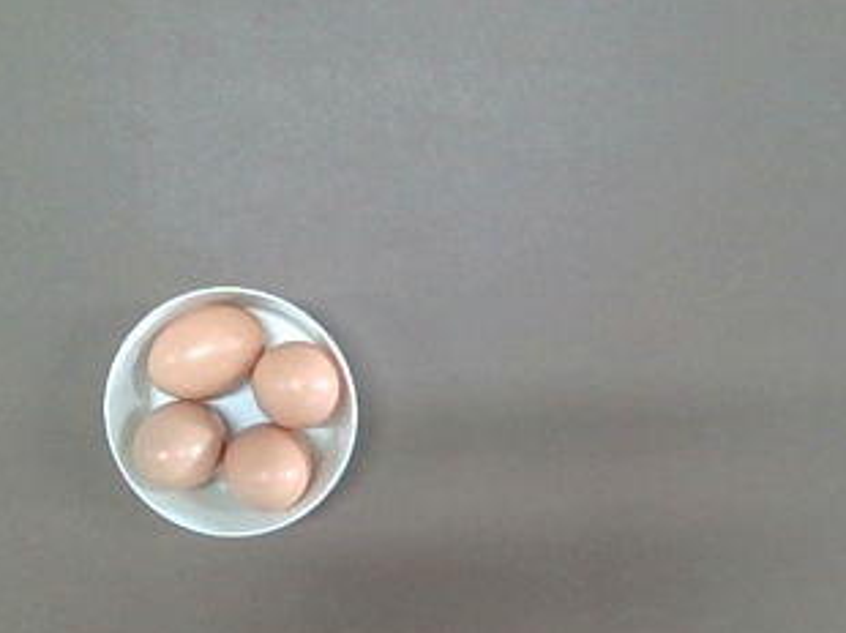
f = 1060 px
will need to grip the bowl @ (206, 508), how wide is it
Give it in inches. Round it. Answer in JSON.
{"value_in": 5}
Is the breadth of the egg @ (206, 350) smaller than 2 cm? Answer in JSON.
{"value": false}
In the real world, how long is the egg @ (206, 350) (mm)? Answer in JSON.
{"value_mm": 57}
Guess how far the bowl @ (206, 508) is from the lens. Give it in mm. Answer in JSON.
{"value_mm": 510}
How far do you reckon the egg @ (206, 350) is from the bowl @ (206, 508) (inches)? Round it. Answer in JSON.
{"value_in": 3}
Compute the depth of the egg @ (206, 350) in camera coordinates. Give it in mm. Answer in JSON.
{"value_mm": 499}
